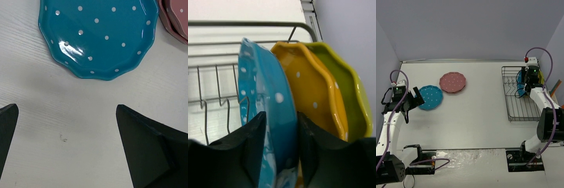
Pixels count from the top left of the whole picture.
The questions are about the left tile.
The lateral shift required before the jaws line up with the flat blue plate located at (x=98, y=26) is 46 mm right.
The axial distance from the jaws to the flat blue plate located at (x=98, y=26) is 170 mm.
